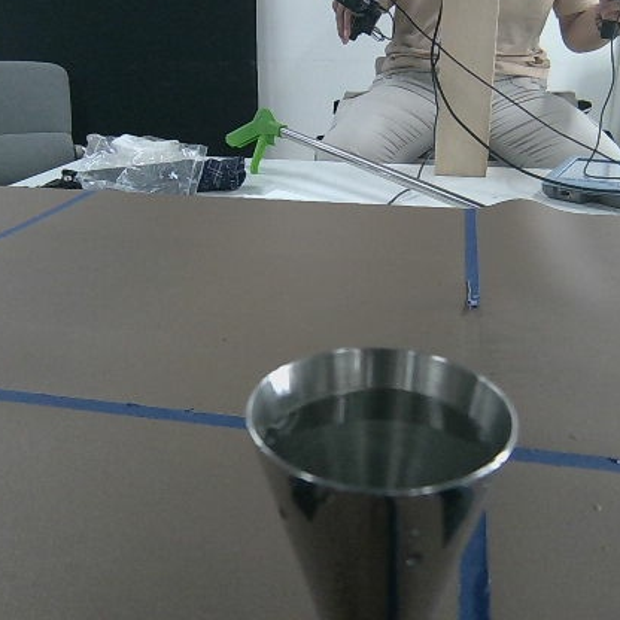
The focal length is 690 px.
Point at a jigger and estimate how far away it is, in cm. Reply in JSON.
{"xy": [380, 441], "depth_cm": 14.0}
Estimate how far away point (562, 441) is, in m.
0.314
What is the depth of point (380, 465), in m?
0.138
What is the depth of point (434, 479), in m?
0.133
